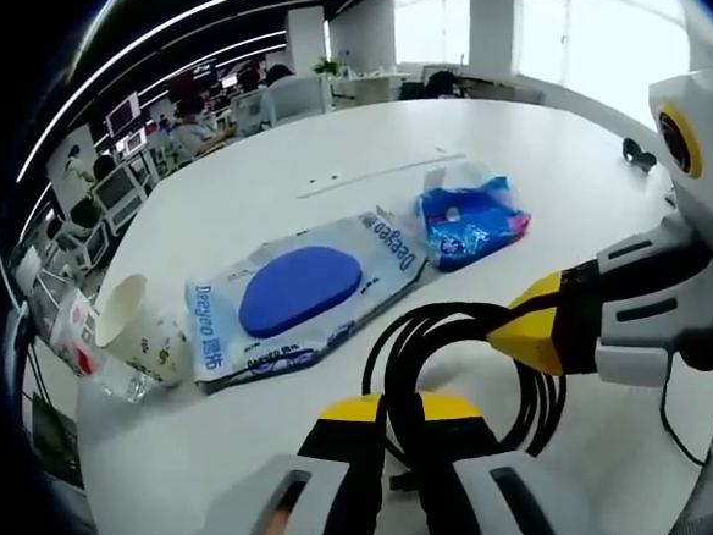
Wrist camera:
> camera to the spot at [508, 409] distance pls
Measure in inches. Roughly is fine.
Approx. 5 inches.
> Depth of the spot at [282, 142] from the viewer? Measure in inches. Roughly is fine.
Approx. 23 inches.
> What's the distance to the spot at [568, 386] from the camera position? Measure in inches. Roughly is fine.
Approx. 5 inches.
> Depth reading at the spot at [280, 297]? Measure in inches. Roughly is fine.
Approx. 8 inches.
> What's the depth to the spot at [341, 359]? Measure in inches. Roughly is fine.
Approx. 7 inches.
> Okay, the spot at [380, 156] versus the spot at [432, 412]: which one's closer to the camera?
The spot at [432, 412].
> How far is the spot at [508, 409] located from the spot at [568, 386]? Measure in inches. Roughly is fine.
Approx. 2 inches.
